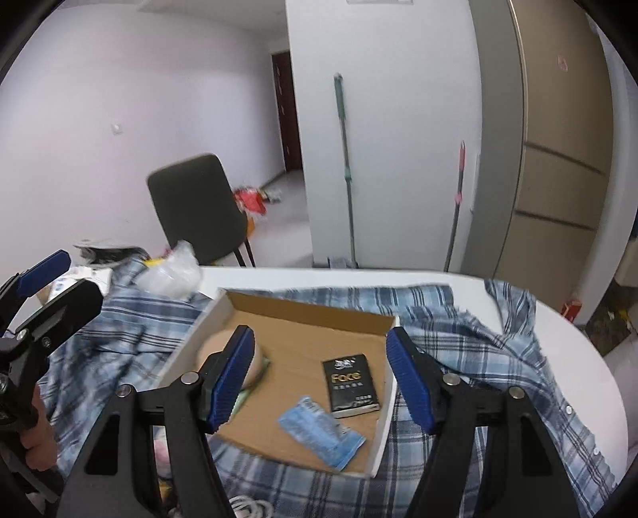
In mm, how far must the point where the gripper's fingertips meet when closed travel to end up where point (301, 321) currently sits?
201

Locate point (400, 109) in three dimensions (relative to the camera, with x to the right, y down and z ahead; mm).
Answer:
(403, -763, 967)

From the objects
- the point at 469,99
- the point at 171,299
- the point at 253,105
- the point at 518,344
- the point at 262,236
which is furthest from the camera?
the point at 253,105

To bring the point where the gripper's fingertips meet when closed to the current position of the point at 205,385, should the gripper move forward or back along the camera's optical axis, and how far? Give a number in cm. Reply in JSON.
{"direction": "back", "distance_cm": 6.1}

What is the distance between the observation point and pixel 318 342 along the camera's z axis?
0.985 feet

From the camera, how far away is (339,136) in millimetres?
1132

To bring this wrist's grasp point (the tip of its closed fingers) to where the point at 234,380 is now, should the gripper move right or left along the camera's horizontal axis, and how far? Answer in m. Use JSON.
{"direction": "left", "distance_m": 0.033}

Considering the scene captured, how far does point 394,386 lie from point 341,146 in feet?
3.96

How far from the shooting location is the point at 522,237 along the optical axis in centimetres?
68.7

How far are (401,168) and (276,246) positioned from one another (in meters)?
1.27

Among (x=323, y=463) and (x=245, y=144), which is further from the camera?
(x=245, y=144)

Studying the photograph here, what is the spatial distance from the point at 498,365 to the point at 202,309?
0.40 metres

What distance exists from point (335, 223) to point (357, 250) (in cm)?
21.1

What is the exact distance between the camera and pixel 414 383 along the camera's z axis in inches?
2.98

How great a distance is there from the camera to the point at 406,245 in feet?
4.51

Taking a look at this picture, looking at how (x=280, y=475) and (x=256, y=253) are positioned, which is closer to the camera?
(x=280, y=475)

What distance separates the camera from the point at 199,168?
2.860ft

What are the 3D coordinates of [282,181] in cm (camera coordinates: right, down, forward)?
(-55.3, -130.7, 362.7)

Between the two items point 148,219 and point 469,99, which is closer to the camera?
point 469,99

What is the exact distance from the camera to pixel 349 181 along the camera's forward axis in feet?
4.03

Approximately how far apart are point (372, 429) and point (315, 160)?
1269mm

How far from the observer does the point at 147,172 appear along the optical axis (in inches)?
58.27

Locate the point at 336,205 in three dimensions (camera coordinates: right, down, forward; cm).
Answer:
(10.7, -34.5, 135.3)

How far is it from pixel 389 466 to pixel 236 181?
118.36 inches

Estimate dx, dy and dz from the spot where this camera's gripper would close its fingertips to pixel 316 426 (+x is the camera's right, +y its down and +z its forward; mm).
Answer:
(-2, 107, 57)

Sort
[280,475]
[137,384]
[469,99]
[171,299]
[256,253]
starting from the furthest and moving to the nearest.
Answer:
[256,253] > [469,99] > [171,299] > [137,384] > [280,475]

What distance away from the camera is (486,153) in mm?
865
